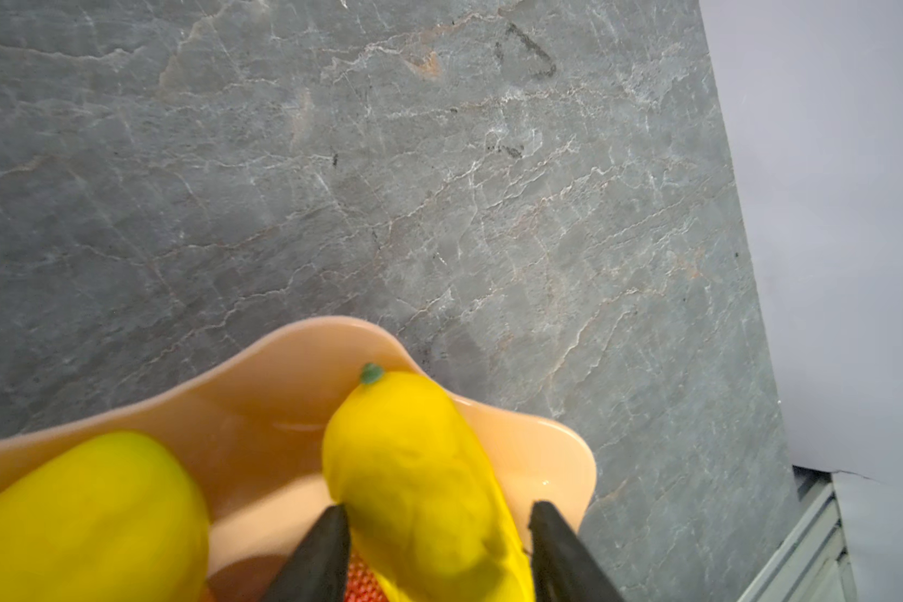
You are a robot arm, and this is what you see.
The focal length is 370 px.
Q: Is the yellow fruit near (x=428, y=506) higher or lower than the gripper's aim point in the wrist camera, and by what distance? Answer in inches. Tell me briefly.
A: It's 0.4 inches up.
